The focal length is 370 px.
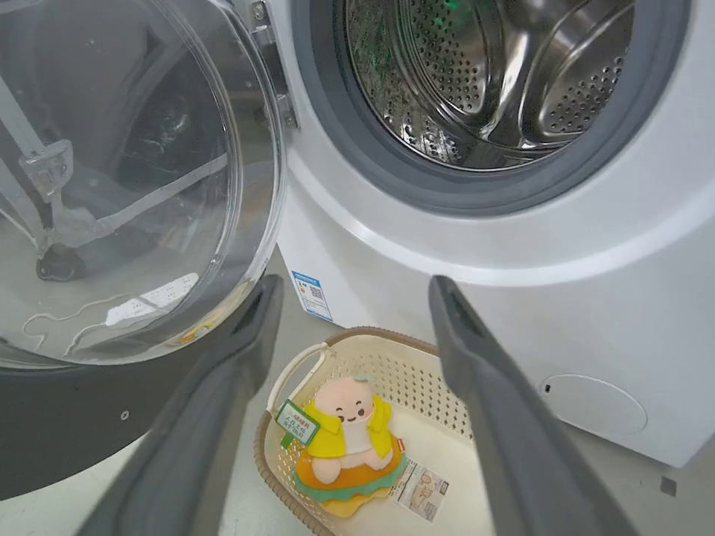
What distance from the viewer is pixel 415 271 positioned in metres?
0.474

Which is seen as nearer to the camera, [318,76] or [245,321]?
[245,321]

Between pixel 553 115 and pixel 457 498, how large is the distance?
0.610 meters

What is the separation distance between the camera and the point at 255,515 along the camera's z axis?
0.496m

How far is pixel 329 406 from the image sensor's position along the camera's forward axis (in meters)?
0.438

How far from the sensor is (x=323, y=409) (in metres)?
0.440

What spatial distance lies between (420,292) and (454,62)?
17.41 inches

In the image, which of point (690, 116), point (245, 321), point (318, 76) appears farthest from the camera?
point (318, 76)

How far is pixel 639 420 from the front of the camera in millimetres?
415

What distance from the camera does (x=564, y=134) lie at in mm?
623

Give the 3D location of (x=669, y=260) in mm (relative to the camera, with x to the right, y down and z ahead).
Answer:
(249, -6, 293)

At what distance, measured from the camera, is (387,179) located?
43.6 centimetres

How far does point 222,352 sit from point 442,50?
72.4 cm

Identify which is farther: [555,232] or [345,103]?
[345,103]

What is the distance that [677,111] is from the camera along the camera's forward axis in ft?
0.819

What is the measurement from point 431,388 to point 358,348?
0.377 ft

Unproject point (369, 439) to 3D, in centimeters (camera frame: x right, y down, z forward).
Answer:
(1.3, 20.9, 44.5)
